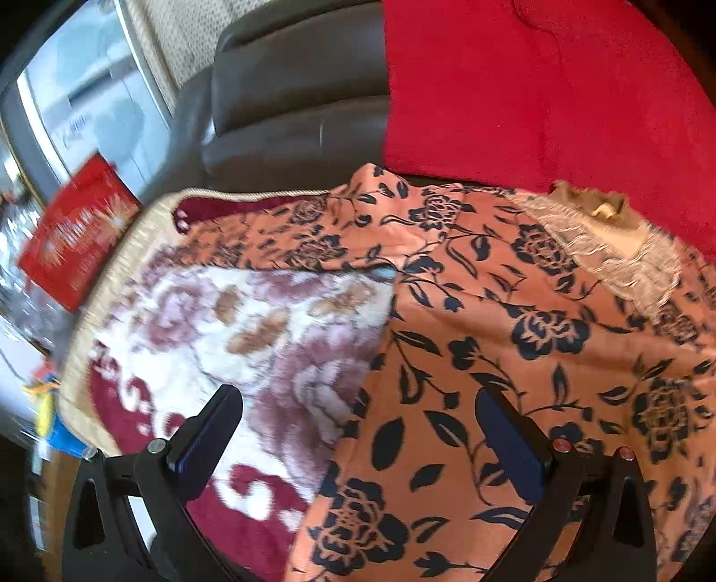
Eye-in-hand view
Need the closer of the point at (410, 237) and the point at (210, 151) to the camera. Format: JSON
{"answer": "point at (410, 237)"}
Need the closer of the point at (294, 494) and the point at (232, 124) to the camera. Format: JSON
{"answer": "point at (294, 494)"}
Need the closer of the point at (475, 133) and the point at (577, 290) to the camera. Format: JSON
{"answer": "point at (577, 290)"}
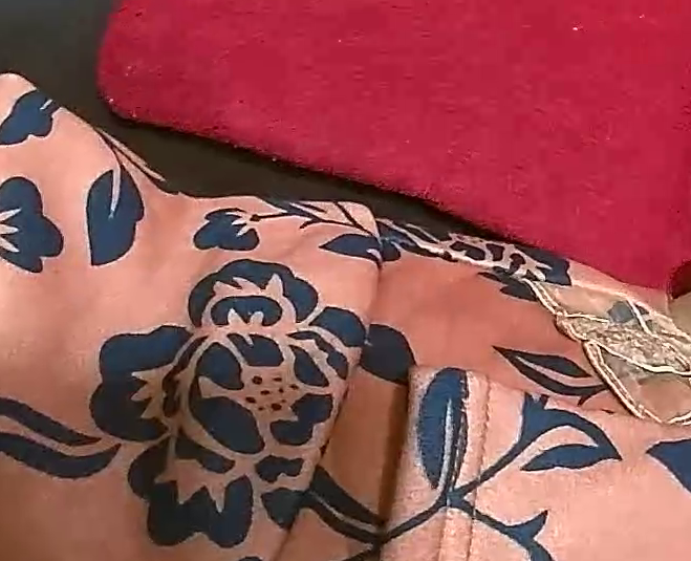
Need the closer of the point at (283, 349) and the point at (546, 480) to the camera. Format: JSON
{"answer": "point at (546, 480)"}
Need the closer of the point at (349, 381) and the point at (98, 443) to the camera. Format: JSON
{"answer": "point at (98, 443)"}
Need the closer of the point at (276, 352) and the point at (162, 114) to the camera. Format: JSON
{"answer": "point at (276, 352)"}
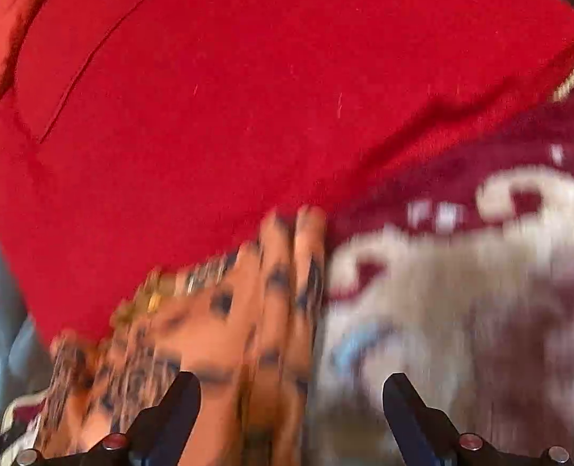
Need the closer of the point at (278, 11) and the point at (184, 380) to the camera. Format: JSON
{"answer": "point at (184, 380)"}
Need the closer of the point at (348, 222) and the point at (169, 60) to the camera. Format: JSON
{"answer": "point at (348, 222)"}
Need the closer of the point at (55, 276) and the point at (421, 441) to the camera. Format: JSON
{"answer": "point at (421, 441)"}
